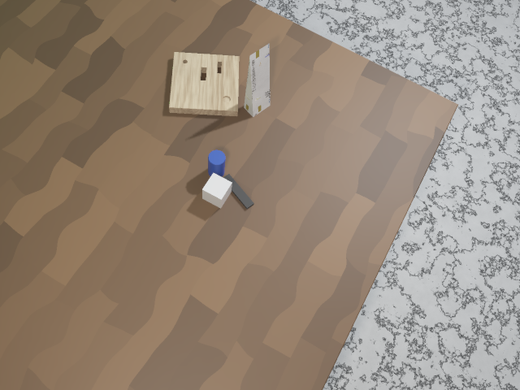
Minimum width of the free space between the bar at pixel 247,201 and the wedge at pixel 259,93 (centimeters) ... 15 centimeters
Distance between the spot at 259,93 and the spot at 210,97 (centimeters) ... 11 centimeters
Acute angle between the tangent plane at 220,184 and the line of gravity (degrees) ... 90°
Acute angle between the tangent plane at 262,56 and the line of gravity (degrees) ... 10°
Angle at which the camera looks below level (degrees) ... 64°
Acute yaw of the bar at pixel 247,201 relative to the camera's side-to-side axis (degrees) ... 51°
